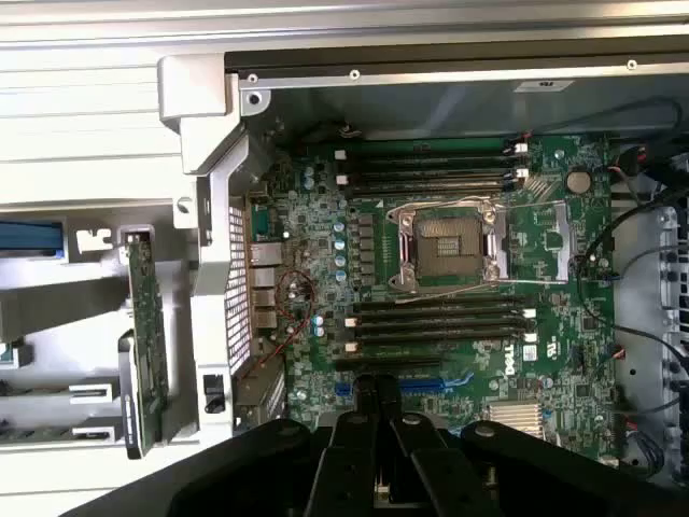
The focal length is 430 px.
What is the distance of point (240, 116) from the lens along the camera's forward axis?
0.689 ft

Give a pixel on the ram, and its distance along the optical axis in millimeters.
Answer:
(142, 345), 305 millimeters

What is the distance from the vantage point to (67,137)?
1.225ft

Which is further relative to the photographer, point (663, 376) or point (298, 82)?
point (663, 376)

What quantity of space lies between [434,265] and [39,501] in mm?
414

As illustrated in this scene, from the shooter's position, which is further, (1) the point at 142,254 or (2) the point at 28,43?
(2) the point at 28,43

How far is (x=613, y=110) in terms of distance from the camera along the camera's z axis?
0.937 ft

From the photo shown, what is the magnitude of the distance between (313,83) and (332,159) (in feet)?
0.493

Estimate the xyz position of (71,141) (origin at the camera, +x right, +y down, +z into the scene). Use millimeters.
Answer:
(-242, -109, 374)

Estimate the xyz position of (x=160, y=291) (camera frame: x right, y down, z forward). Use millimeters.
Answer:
(-161, 25, 371)

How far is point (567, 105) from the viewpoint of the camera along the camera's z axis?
0.273 meters

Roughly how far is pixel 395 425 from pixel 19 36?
467 mm

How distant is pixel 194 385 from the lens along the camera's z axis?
1.237ft

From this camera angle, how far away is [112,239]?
0.860ft

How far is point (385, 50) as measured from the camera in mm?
207

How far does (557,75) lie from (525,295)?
0.659ft

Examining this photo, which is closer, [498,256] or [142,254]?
[142,254]

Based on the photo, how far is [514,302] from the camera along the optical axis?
35.8 centimetres
